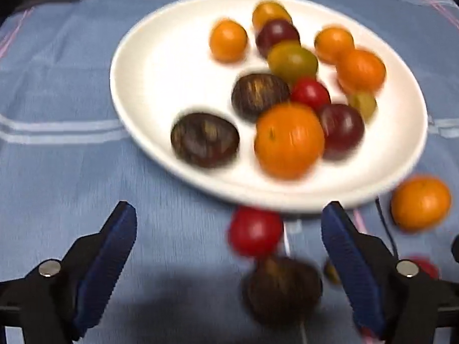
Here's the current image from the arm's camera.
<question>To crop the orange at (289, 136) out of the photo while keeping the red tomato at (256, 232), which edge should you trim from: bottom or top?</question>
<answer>top</answer>
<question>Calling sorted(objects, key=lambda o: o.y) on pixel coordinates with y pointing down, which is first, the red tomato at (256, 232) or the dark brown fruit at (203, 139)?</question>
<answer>the dark brown fruit</answer>
